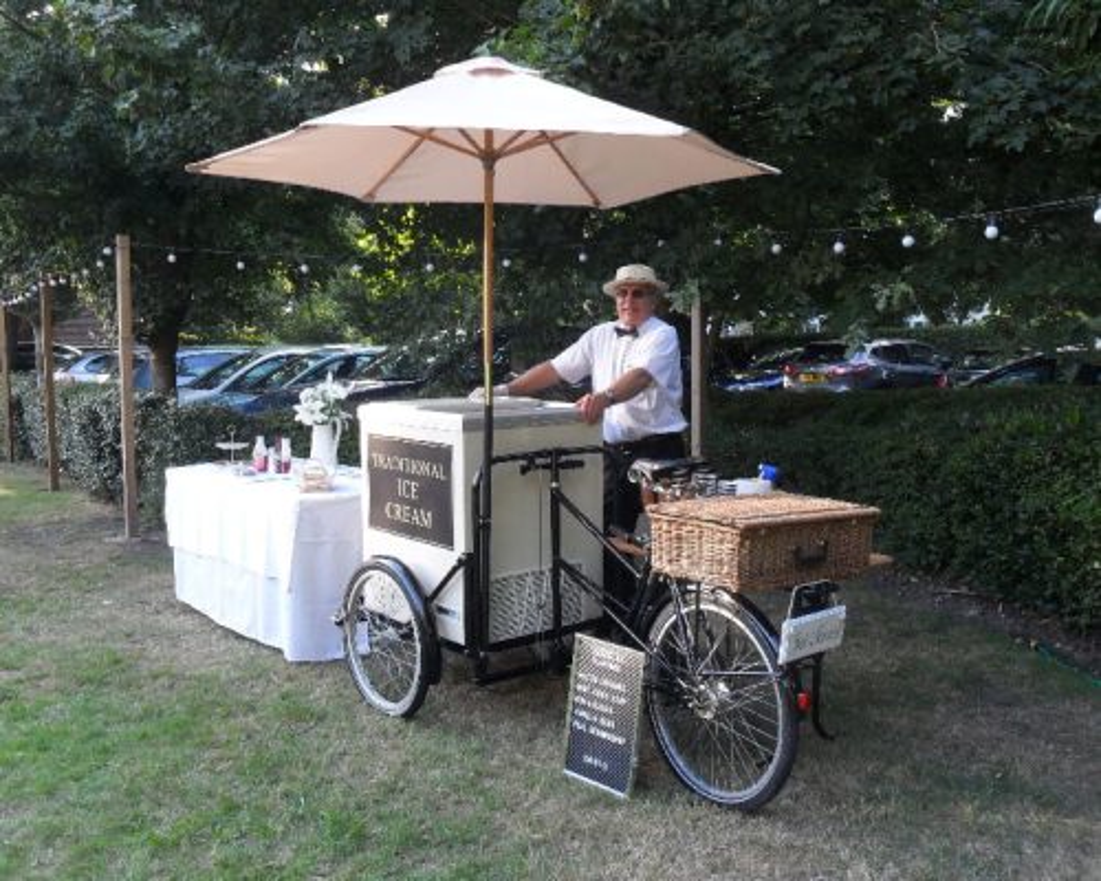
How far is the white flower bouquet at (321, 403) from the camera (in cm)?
571.1
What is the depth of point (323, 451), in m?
5.652
